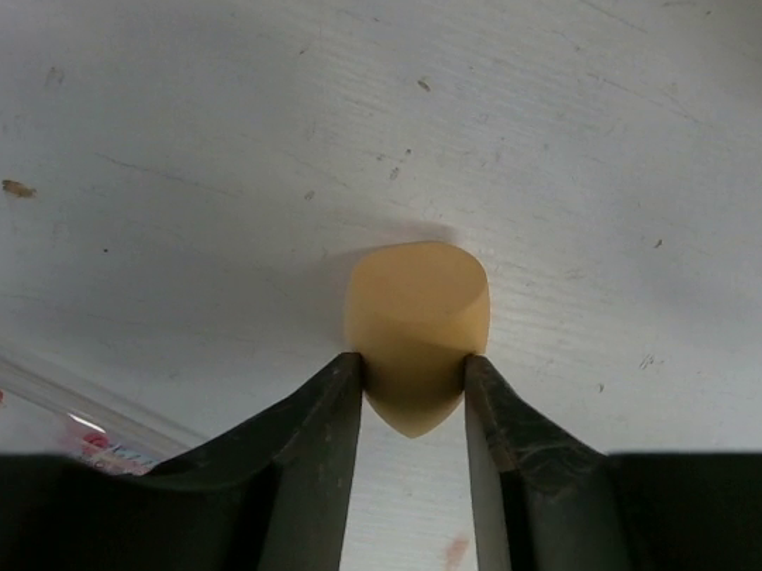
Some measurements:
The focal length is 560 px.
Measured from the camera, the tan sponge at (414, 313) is 14.5 centimeters away.
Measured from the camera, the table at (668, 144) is 17.4 centimeters away.
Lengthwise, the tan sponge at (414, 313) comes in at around 5.7 centimeters.
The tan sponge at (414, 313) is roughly 4.1 centimeters across.
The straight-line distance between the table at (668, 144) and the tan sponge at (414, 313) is 9.9 centimeters.
